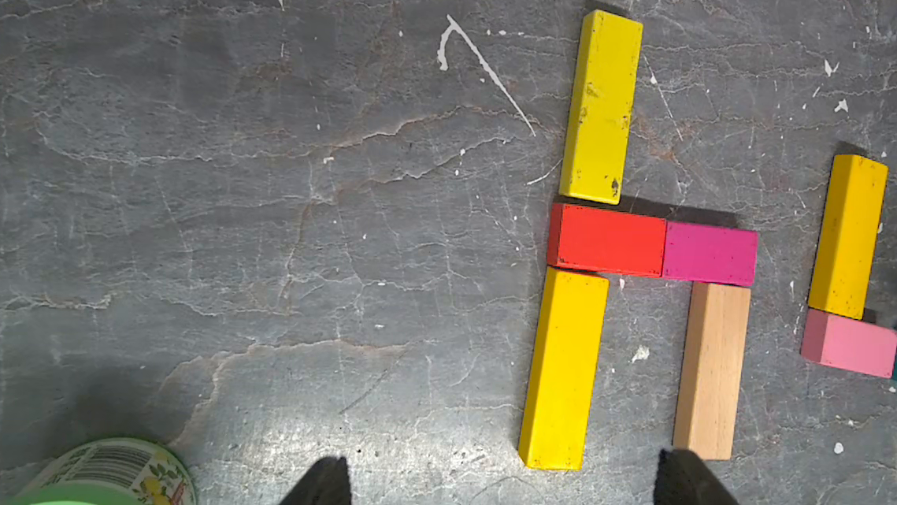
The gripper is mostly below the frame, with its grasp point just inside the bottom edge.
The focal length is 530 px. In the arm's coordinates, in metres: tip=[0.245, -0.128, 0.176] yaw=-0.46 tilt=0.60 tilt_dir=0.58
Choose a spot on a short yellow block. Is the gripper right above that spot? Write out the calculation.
Short yellow block: at (855, 190)
Going straight down, the gripper lands at: (394, 322)
Offset right in the image ≈ 0.271 m
Offset up in the image ≈ 0.059 m
Image right, in the arm's axes = (cos(yaw), sin(yaw)) = (cos(-0.46), sin(-0.46)) = (0.896, -0.444)
Image up, in the arm's axes = (-sin(yaw), cos(yaw)) = (0.444, 0.896)
Move = offset right · image right + offset up · image up = 0.271 · (0.896, -0.444) + 0.059 · (0.444, 0.896) = (0.269, -0.067) m
Goal = tip + move = (0.245, -0.128) + (0.269, -0.067) = (0.514, -0.195) m
Length of the move = √(0.269² + (-0.067)²) = 0.277 m
Lined up (within 0.02 m)? 0.277 ≥ 0.02, so no
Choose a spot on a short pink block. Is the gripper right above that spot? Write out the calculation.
Short pink block: at (850, 344)
Going straight down, the gripper lands at: (394, 322)
Offset right in the image ≈ 0.264 m
Offset up in the image ≈ -0.026 m
Image right, in the arm's axes = (cos(yaw), sin(yaw)) = (cos(-0.46), sin(-0.46)) = (0.896, -0.444)
Image up, in the arm's axes = (-sin(yaw), cos(yaw)) = (0.444, 0.896)
Move = offset right · image right + offset up · image up = 0.264 · (0.896, -0.444) + (-0.026) · (0.444, 0.896) = (0.225, -0.141) m
Goal = tip + move = (0.245, -0.128) + (0.225, -0.141) = (0.470, -0.269) m
Length of the move = √(0.225² + (-0.141)²) = 0.266 m
Lined up (within 0.02 m)? 0.266 ≥ 0.02, so no
